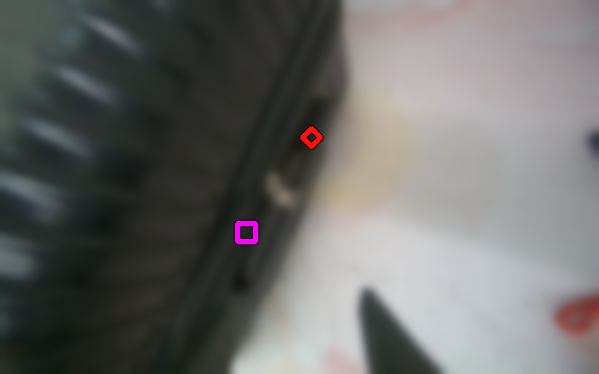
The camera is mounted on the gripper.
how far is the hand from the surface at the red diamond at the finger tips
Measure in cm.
approximately 13.0 centimeters

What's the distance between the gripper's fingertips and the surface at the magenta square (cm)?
approximately 6.3 centimeters

